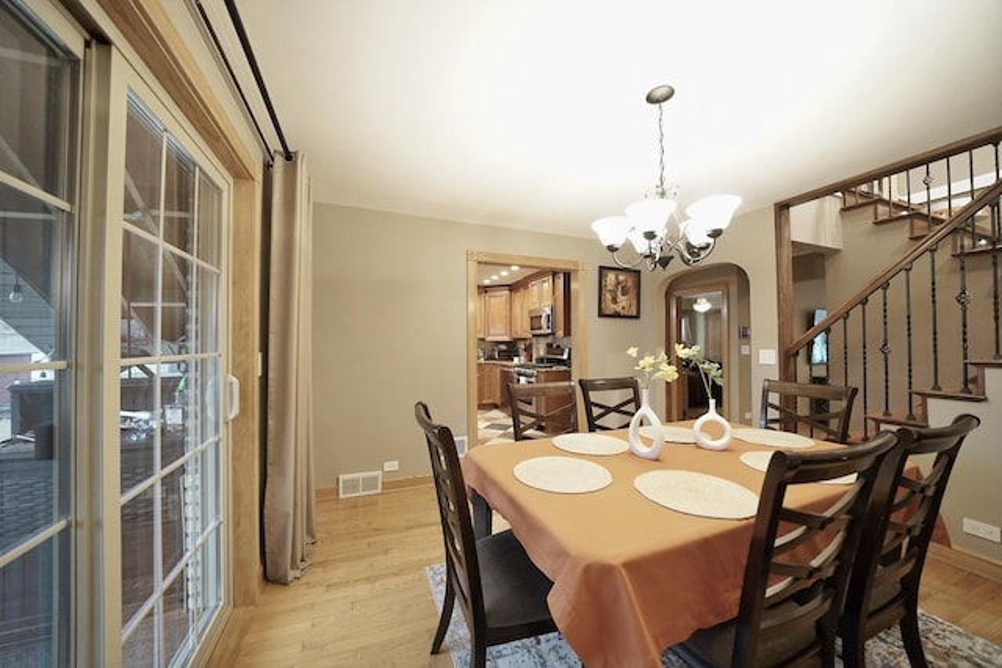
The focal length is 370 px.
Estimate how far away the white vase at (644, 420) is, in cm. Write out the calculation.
Edges: (646, 388), (645, 459)
Actual size ≈ 29.5 cm
Apparent size = √((646 − 645)² + (459 − 388)²) = 71 px
Depth = focal length × actual size ÷ apparent size = 370 × 29.5 ÷ 71 = 153.7 cm
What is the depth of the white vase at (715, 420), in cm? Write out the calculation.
Edges: (711, 397), (711, 450)
Actual size ≈ 23.5 cm
Apparent size = 450 − 397 = 53 px
Depth = focal length × actual size ÷ apparent size = 370 × 23.5 ÷ 53 = 164.1 cm
